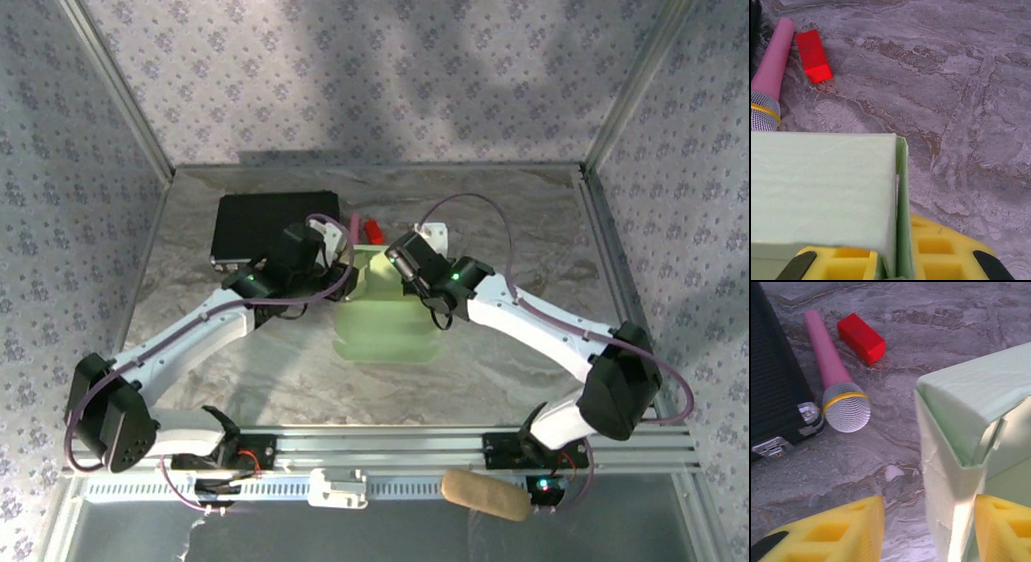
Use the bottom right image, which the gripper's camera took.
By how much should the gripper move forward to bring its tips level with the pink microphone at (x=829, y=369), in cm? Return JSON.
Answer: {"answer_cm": 19.3}
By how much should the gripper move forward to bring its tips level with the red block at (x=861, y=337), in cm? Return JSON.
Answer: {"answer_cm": 24.0}
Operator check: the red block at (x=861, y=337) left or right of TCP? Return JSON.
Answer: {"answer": "left"}
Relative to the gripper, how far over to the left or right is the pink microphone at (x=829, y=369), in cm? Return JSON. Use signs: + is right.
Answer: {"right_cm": -11.4}
